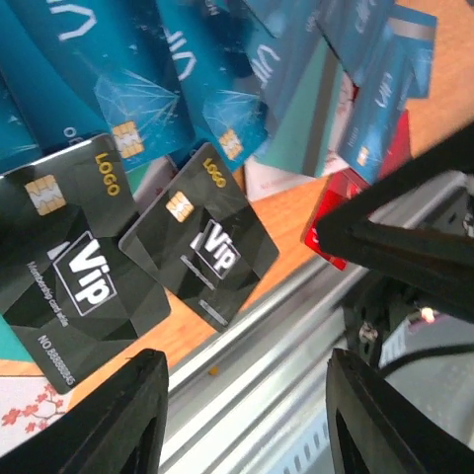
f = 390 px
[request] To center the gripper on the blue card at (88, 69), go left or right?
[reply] left
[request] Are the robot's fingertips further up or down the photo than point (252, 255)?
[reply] down
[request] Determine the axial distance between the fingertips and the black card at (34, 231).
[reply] 3.4 cm
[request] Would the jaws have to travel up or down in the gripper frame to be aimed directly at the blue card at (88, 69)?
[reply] up
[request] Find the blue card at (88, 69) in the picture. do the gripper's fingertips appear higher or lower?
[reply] lower
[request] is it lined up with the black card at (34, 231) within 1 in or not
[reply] nope
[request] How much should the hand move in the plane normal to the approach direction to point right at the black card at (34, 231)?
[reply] left by 6.6 cm / up by 2.2 cm
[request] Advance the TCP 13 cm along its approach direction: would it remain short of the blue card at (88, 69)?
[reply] nope
